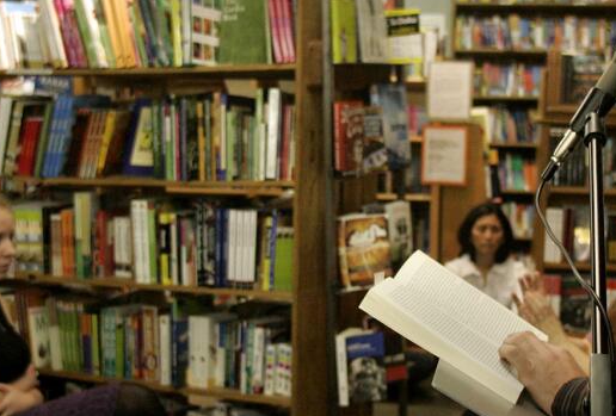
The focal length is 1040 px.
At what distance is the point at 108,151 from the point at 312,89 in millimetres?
851

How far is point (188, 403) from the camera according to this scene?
153 inches

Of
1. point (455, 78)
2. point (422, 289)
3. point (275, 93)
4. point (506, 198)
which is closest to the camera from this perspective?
point (422, 289)

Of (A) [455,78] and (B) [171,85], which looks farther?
(A) [455,78]

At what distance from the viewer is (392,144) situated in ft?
12.7

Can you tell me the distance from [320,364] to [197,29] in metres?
1.27

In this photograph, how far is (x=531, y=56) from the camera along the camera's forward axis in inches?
313

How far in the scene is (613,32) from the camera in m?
7.47

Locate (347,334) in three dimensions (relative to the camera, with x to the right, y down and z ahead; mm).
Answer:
(139, 439, 3596)

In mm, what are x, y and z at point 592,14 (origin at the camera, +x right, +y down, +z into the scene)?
(2149, -1458, 7797)

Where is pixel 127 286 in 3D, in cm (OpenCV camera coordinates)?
(-67, 29, 387)

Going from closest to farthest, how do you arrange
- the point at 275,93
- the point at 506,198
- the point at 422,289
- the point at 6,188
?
the point at 422,289 → the point at 275,93 → the point at 6,188 → the point at 506,198

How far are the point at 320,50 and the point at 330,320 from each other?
3.06 ft

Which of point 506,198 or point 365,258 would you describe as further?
point 506,198

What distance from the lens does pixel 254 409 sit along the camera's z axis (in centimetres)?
383

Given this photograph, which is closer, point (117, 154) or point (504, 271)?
point (117, 154)

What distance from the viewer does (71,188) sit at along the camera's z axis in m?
4.27

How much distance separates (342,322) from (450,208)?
2.42 meters

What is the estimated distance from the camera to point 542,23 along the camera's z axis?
25.5ft

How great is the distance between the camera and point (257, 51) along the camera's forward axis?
12.1ft

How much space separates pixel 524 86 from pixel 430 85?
6.07ft

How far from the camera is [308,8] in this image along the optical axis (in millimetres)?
3532

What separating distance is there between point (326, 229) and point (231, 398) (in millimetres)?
696
